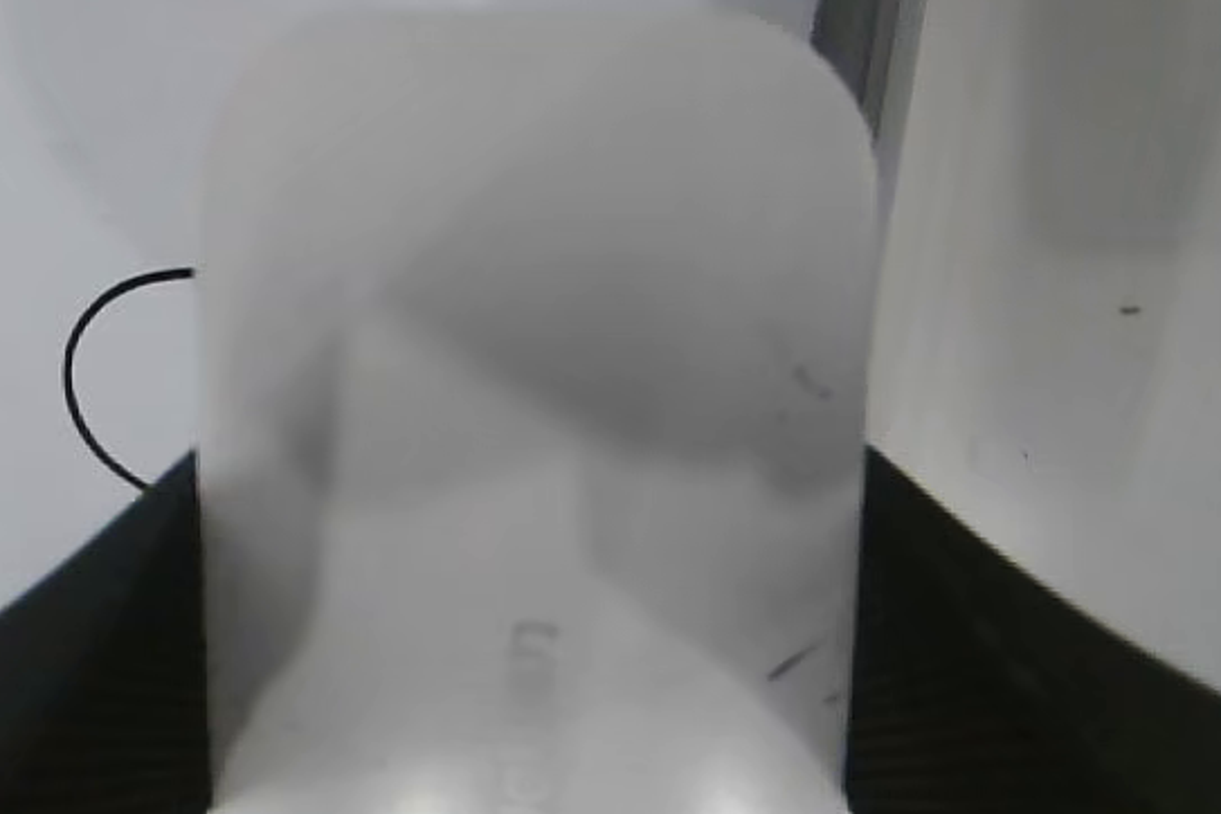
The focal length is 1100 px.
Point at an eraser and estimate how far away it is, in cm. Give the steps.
Pixel: (531, 435)
Edge pixels: (200, 436), (861, 439)
Span in the image = √((861 - 200)² + (439 - 436)²) = 661 px
Actual span ≈ 6.0 cm
Depth = focal length × actual span / span in the image = 1100 × 6.0 / 661 = 10.0 cm
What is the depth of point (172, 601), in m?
0.094
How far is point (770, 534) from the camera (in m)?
0.100
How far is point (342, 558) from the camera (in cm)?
10.0
